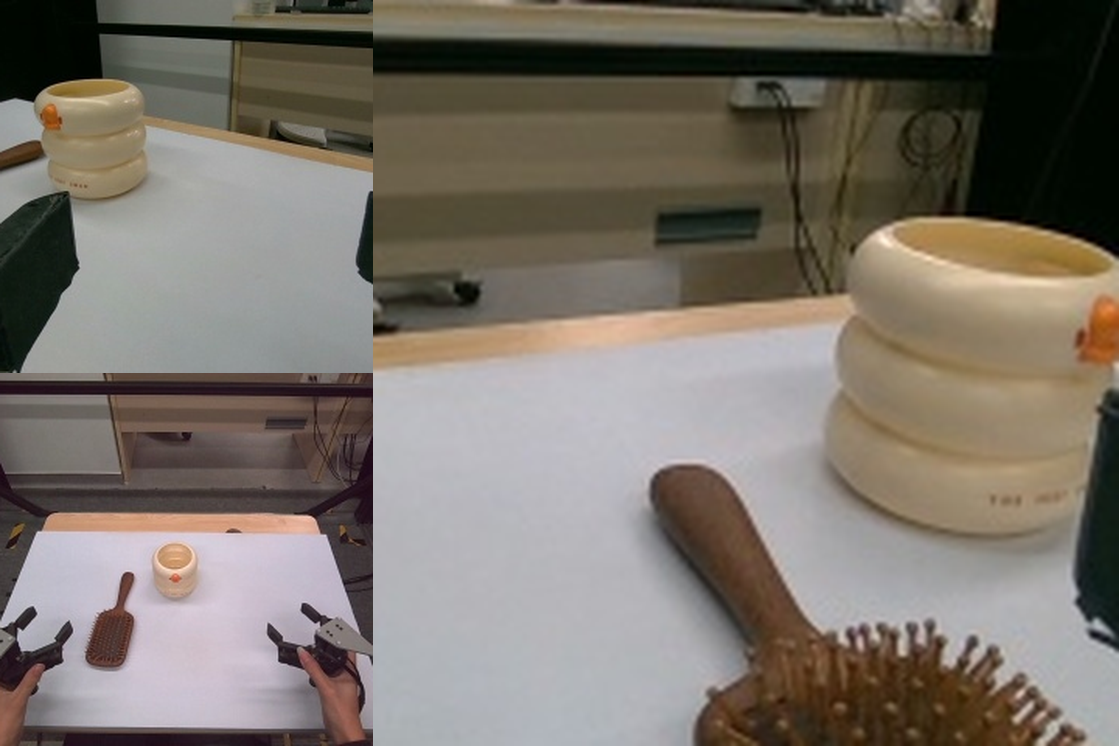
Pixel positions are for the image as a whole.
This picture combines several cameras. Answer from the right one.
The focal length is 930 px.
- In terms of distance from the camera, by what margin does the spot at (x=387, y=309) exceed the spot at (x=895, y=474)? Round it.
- 1.7 m
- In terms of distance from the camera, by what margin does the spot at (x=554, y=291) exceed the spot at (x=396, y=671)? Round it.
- 2.0 m
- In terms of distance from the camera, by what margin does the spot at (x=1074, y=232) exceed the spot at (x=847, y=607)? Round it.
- 1.3 m
